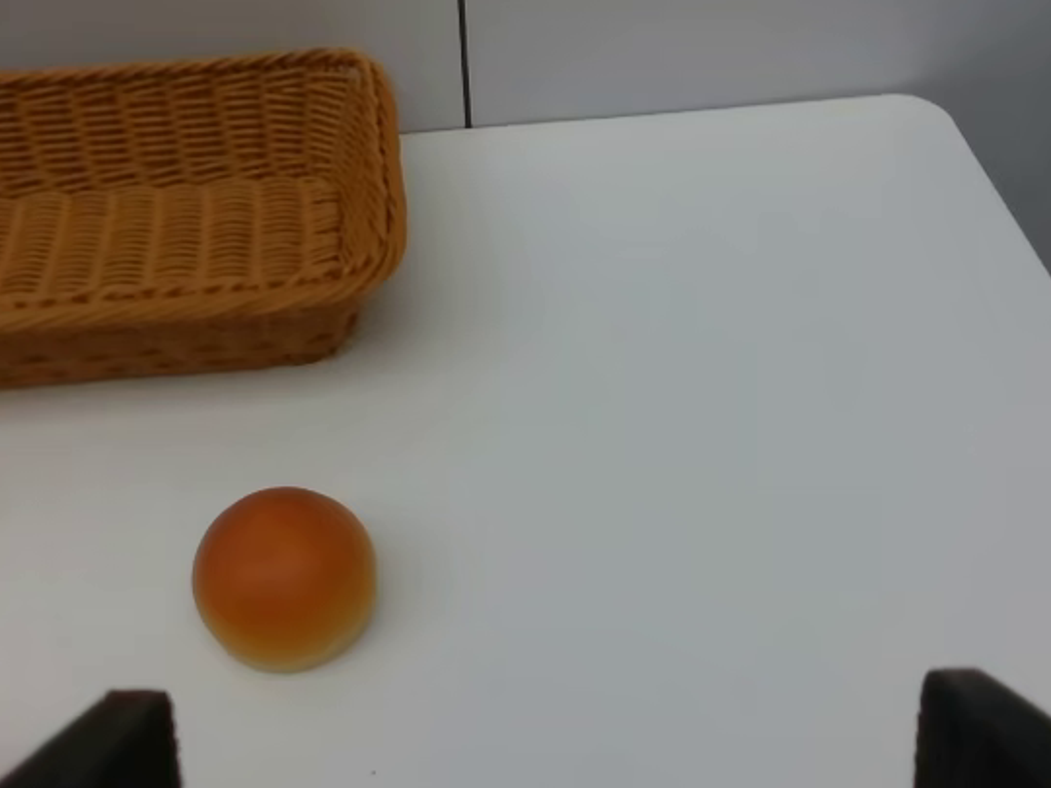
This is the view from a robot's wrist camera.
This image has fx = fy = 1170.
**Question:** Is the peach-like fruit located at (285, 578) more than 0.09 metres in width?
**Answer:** No

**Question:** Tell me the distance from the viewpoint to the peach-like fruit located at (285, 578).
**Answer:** 41.1 centimetres

